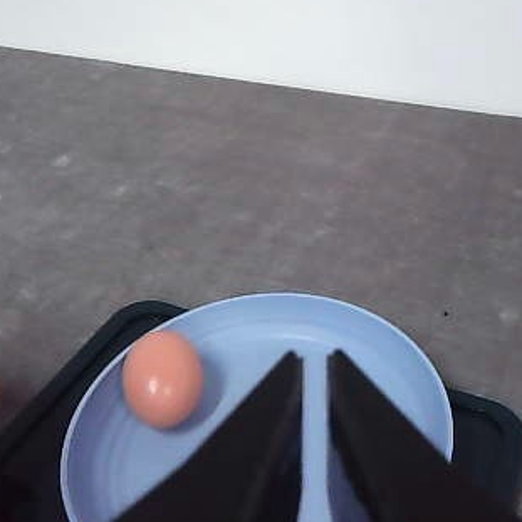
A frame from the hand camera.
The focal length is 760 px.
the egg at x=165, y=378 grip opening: 44 mm
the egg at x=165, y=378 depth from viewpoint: 409 mm
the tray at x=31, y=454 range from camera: 418 mm
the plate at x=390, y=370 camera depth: 436 mm
